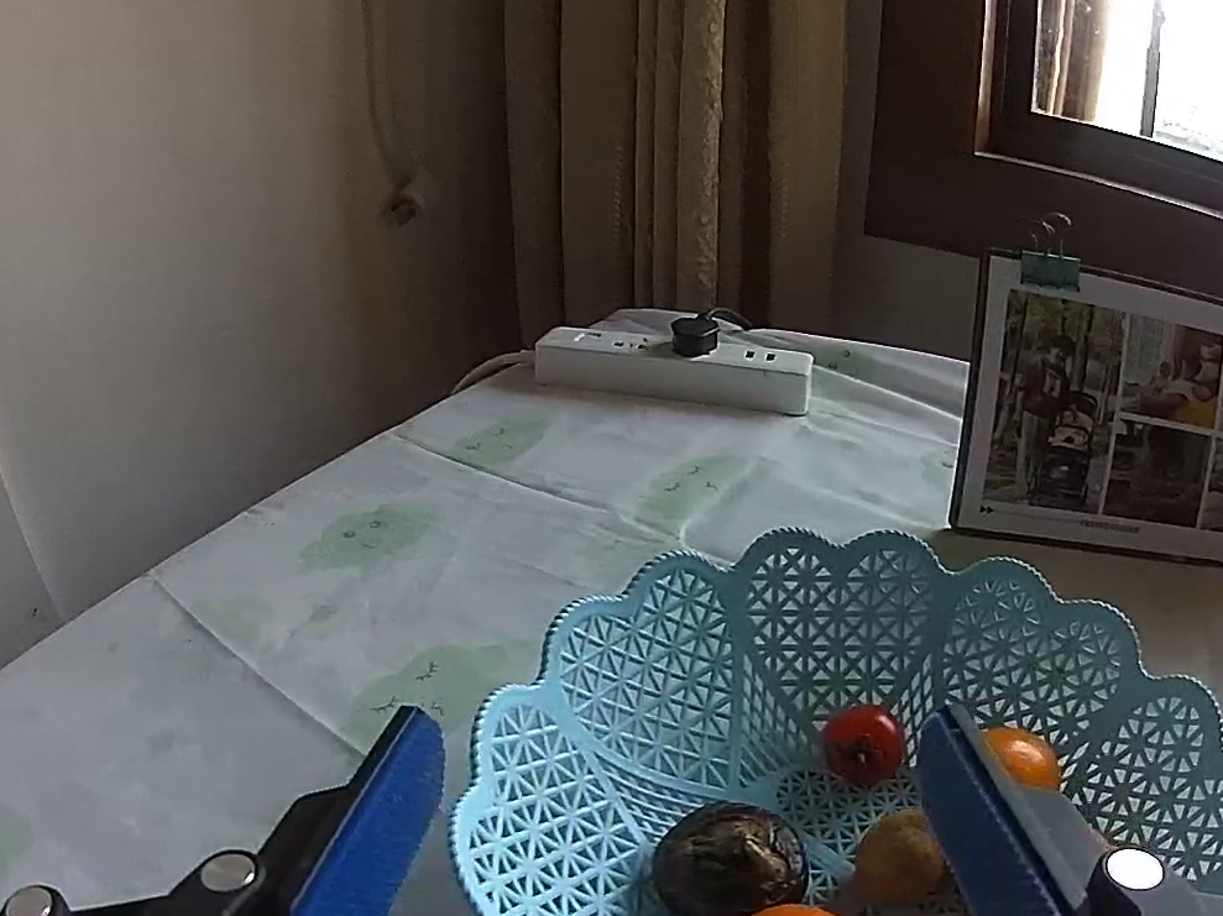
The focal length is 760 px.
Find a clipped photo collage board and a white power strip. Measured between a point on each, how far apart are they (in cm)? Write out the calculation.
Clipped photo collage board: pixel (1132, 417), depth ≈ 33.7 cm
White power strip: pixel (741, 371), depth ≈ 47.6 cm
Gap across the image ≈ 19.6 cm
Depth gap = 47.6 − 33.7 = 13.9 cm
Straight-line distance = √(gap across the image² + depth gap²) = √(19.6² + 13.9²) = 24.0 cm
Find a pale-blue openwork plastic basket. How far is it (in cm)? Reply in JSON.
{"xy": [685, 690], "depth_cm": 23.9}
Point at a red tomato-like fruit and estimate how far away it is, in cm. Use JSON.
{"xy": [865, 739], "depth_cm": 21.9}
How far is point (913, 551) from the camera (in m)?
0.255
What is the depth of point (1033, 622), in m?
0.238
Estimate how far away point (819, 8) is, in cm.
61.1
